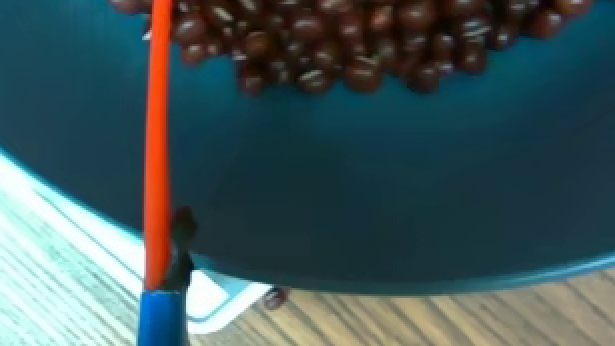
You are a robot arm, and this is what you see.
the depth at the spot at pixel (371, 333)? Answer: 21.7 cm
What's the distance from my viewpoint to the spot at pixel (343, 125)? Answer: 13.3 cm
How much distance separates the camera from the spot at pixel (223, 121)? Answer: 12.9 cm
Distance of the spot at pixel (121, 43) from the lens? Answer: 12.6 cm
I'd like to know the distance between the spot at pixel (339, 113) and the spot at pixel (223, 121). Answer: 2.4 cm
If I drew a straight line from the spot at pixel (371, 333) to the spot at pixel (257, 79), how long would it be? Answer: 11.0 cm
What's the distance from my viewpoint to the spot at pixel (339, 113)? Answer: 13.7 cm
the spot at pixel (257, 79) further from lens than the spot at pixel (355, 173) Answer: yes
